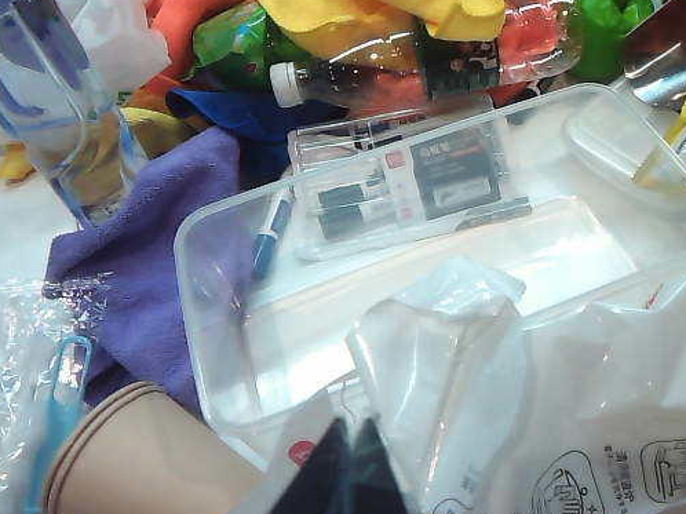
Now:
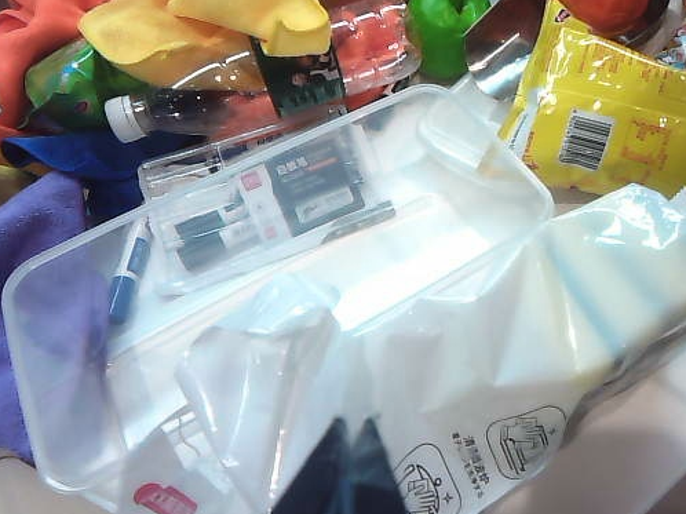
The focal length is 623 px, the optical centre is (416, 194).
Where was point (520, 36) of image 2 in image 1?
[681, 45]
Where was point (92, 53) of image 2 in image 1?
[265, 17]
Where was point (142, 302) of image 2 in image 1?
[281, 262]
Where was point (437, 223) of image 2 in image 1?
[574, 227]
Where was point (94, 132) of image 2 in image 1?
[254, 94]
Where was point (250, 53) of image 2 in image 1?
[412, 33]
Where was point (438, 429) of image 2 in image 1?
[592, 439]
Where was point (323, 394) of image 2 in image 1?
[489, 384]
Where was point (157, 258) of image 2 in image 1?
[298, 222]
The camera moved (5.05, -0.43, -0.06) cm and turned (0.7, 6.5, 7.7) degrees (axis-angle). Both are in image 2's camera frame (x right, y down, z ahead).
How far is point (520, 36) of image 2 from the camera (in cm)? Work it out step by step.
In image 1: (681, 45)
Lens distortion: small
With the camera's turn undone = (681, 45) rotated by (-0.7, -6.5, -7.7) degrees = (580, 30)
Disparity in x = 580 − 520 = 60 px
Pixels from centre = 580 − 416 = 164 px
Depth = (focal length × move right − pixels from centre × move ahead) / disparity = (623 × 5.05 − 164 × (-0.06)) / 60 = (3146.15 − (-9.84)) / 60 = 3155.99 / 60 = 52.6 cm
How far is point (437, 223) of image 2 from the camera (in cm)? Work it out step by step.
In image 1: (574, 227)
Lens distortion: small
With the camera's turn undone = (574, 227) rotated by (-0.7, -6.5, -7.7) degrees = (504, 217)
Disparity in x = 504 − 437 = 67 px
Pixels from centre = 504 − 416 = 88 px
Depth = (focal length × move right − pixels from centre × move ahead) / disparity = (623 × 5.05 − 88 × (-0.06)) / 67 = (3146.15 − (-5.28)) / 67 = 3151.43 / 67 = 47.0 cm
